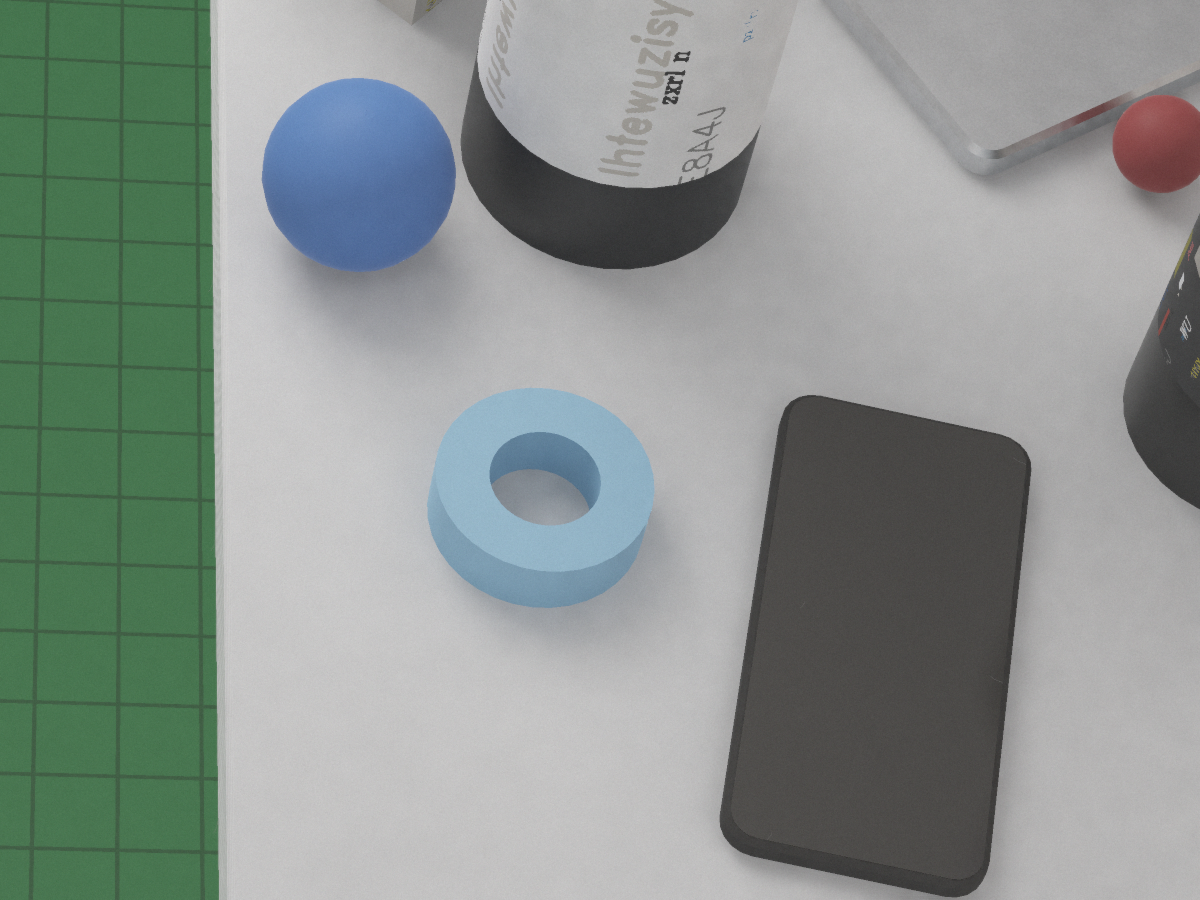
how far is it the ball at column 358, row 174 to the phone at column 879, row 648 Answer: About 0.7 feet
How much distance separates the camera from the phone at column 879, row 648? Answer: About 3.9 feet
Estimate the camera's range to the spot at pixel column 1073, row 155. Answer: About 4.3 feet
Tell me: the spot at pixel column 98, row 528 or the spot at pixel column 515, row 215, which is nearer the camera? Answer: The spot at pixel column 515, row 215
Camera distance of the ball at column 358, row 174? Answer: About 3.9 feet
